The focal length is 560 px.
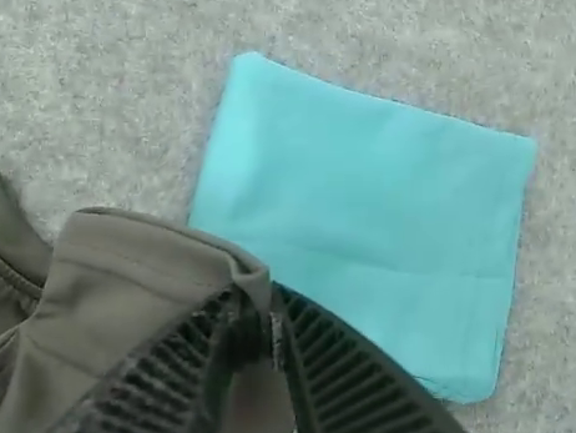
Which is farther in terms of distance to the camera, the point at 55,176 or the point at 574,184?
the point at 574,184

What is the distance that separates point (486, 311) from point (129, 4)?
23.4cm

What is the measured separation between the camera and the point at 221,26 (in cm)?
29.8

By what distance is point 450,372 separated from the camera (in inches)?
10.24

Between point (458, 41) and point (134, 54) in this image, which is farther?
point (458, 41)

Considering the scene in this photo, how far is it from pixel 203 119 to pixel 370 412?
215 millimetres

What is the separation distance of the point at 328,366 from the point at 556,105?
0.301m

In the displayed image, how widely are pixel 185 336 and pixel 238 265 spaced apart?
32 millimetres

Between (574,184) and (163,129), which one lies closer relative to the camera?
(163,129)

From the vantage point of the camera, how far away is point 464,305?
10.82 inches

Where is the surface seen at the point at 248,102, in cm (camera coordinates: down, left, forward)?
(-5.5, 1.9, 27.5)

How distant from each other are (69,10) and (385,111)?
0.537ft

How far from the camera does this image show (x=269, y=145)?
273mm

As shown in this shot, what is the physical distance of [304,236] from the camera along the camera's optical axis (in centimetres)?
26.7

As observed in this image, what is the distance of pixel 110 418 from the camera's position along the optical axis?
91 mm

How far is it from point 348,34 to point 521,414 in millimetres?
227

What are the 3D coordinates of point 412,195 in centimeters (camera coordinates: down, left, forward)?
(-1.1, -6.3, 28.6)

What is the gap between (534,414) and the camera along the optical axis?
0.303 m

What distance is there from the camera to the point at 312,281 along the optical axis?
0.262 metres

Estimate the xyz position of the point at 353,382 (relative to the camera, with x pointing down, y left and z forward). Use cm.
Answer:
(3.0, -1.2, 10.2)

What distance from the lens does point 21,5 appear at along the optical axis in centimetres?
27.3
